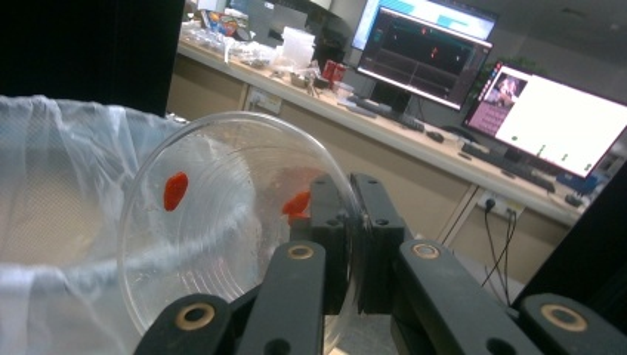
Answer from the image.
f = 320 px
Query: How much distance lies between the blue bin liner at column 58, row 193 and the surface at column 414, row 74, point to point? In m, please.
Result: From the blue bin liner at column 58, row 193 to the surface at column 414, row 74 it is 1.7 m.
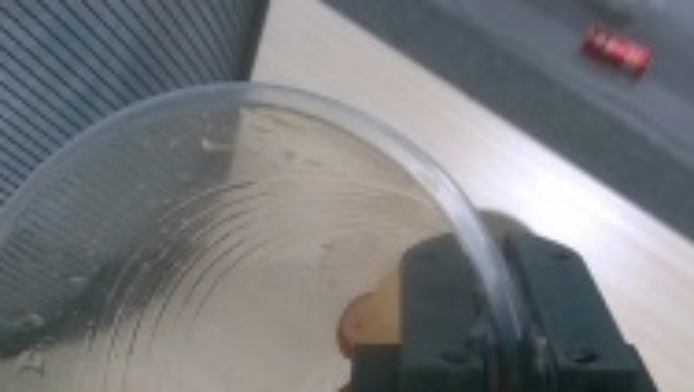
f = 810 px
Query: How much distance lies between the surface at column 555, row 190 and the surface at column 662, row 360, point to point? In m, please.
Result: From the surface at column 555, row 190 to the surface at column 662, row 360 it is 0.1 m.
